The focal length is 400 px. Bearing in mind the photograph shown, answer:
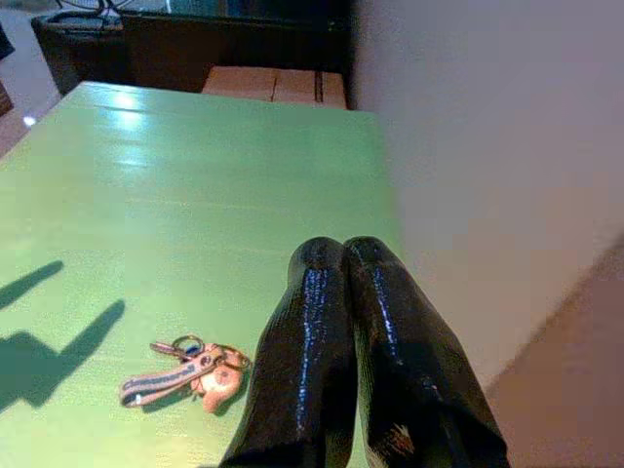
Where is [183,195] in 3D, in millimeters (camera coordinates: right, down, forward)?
(-142, -38, 440)

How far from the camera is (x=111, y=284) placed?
34.9cm

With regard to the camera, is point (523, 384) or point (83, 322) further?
point (83, 322)

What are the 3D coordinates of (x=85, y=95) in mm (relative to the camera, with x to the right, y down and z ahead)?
(-333, -198, 581)

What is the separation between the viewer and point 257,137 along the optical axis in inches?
21.22

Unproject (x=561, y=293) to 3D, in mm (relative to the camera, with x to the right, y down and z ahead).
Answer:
(102, 26, 162)

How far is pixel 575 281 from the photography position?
15.4 cm

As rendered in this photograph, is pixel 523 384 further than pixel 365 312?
Yes

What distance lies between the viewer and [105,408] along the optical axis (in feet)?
0.909

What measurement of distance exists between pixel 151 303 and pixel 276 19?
794 mm

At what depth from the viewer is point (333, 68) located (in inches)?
37.39

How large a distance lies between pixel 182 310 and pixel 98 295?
0.244 feet

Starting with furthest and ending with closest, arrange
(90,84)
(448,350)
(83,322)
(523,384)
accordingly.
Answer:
1. (90,84)
2. (83,322)
3. (523,384)
4. (448,350)

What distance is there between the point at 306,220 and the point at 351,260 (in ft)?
1.124

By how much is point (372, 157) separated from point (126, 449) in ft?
1.352

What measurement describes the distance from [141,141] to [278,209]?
0.703 feet

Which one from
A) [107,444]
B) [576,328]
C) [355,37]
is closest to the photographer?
[576,328]

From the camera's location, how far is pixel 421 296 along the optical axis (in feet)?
0.241

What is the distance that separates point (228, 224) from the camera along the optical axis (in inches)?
16.29

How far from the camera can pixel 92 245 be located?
0.379 m

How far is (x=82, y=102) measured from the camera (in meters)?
0.565

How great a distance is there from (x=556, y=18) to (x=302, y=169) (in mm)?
344

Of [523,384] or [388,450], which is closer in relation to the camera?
[388,450]
